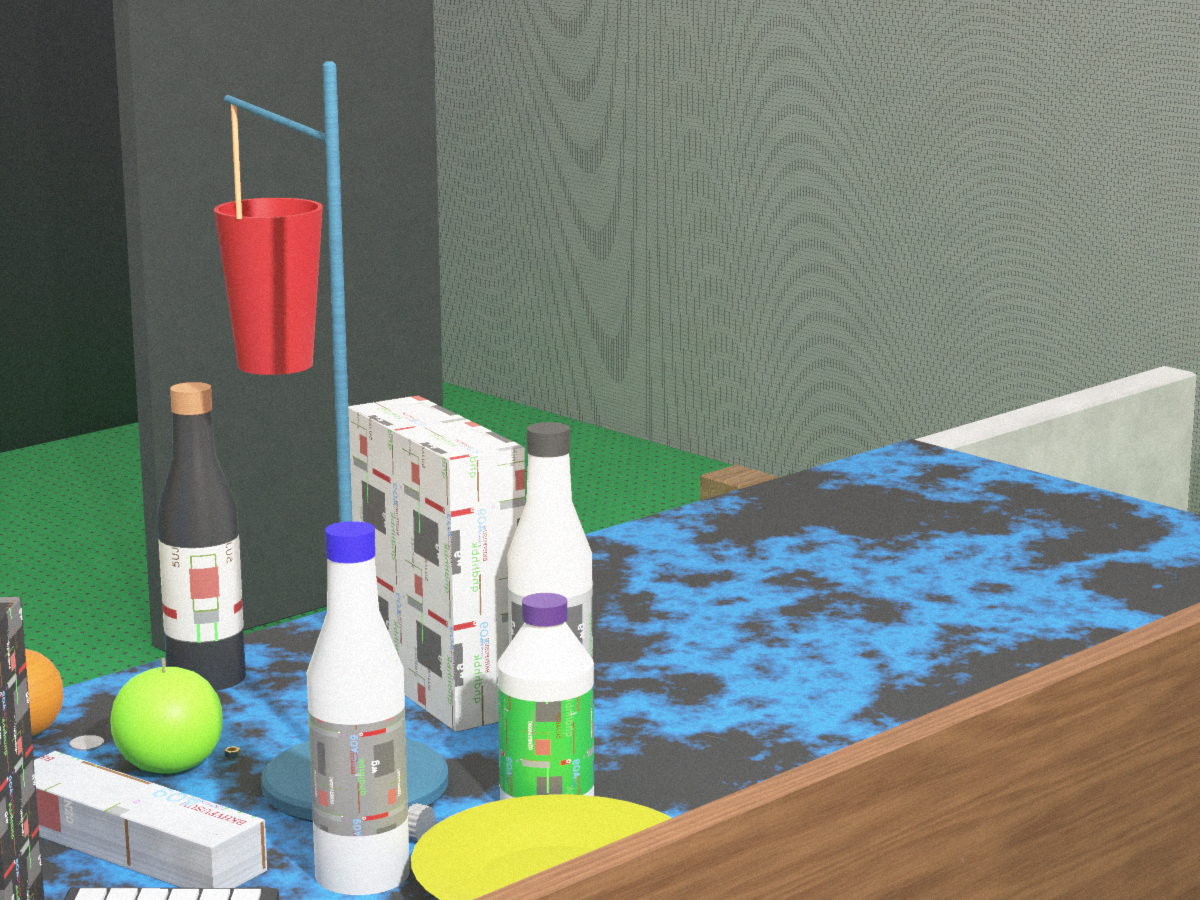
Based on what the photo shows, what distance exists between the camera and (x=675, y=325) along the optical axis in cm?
533.3

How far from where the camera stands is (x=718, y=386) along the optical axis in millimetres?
5272

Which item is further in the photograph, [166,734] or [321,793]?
[166,734]

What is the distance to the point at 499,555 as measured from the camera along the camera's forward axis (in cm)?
174.8

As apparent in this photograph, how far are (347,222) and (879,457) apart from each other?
2.04 m

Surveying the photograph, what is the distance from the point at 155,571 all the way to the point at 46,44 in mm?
1601

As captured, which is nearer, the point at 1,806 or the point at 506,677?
the point at 1,806

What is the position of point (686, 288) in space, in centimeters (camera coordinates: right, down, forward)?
(18.8, -35.1, 528.4)

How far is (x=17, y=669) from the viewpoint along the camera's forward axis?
56.97 inches

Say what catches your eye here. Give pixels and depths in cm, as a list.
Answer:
- box (146, 825): 153.5 cm

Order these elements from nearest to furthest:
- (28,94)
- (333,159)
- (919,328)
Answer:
1. (333,159)
2. (919,328)
3. (28,94)

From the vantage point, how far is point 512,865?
5.083 ft

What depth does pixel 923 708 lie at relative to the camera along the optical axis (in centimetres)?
180.5

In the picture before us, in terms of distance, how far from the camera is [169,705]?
1.67 metres

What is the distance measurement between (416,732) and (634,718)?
6.32 inches

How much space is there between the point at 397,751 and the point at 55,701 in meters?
0.36

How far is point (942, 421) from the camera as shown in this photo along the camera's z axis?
15.824ft

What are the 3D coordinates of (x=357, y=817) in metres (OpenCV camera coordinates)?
(-0.150, 0.228, 1.505)
